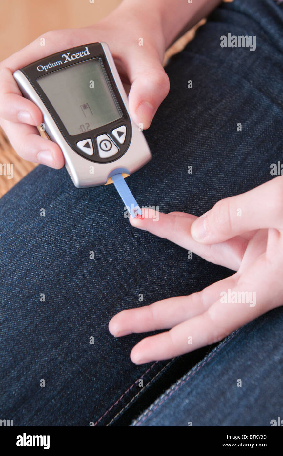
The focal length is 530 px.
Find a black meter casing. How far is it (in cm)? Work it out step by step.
Position in the image: (84, 112)
Edges: (52, 54), (120, 172)
Span in the image = sqrt((120 - 52)**2 + (172 - 54)**2) = 136 px
Real span ~ 7.6 cm
Depth = focal length * real span / span in the image = 530 * 7.6 / 136 = 29.6 cm
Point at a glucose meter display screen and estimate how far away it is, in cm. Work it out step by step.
Position in the image: (81, 96)
Edges: (52, 72), (111, 121)
Span in the image = sqrt((111 - 52)**2 + (121 - 72)**2) = 77 px
Real span ~ 4.3 cm
Depth = focal length * real span / span in the image = 530 * 4.3 / 77 = 29.6 cm
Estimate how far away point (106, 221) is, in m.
0.30
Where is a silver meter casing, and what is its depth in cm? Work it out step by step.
Position in the image: (72, 156)
Edges: (38, 61), (128, 174)
Span in the image = sqrt((128 - 38)**2 + (174 - 61)**2) = 144 px
Real span ~ 7.9 cm
Depth = focal length * real span / span in the image = 530 * 7.9 / 144 = 29.1 cm
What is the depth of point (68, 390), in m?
0.27
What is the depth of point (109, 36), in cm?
32.5
